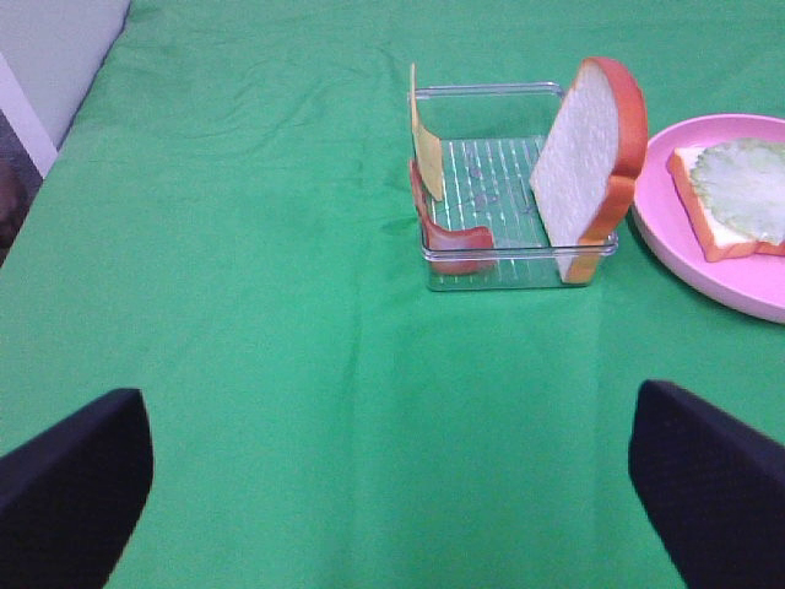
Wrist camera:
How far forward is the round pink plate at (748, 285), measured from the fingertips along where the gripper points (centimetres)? 30.2 cm
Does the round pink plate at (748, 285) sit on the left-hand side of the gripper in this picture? Nope
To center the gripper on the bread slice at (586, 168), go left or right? Right
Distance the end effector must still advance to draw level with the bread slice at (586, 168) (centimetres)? 29.9 cm
